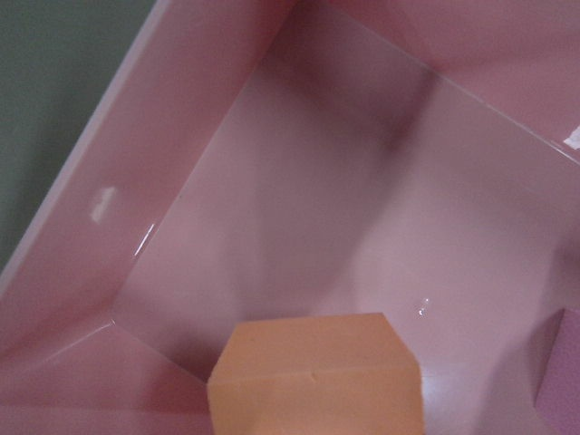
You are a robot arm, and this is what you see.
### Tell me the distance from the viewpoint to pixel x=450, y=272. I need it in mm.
234 mm

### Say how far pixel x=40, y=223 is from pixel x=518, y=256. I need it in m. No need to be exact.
0.23 m

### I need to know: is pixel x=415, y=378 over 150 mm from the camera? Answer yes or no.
No

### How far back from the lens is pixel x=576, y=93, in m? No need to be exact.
0.17 m

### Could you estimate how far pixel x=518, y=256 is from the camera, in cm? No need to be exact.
23 cm

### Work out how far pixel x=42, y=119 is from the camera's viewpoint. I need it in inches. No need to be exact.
10 in

